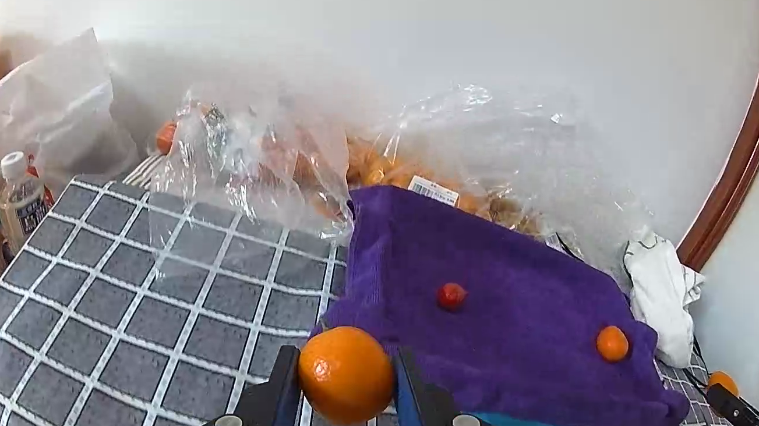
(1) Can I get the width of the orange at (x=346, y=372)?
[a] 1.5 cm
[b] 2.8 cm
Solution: b
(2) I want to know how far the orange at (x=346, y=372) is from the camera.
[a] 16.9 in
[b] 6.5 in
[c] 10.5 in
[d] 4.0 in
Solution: d
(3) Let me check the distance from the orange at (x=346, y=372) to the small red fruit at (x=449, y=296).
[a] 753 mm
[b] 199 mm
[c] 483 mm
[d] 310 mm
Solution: b
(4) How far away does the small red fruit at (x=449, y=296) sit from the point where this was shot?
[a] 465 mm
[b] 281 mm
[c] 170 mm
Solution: b
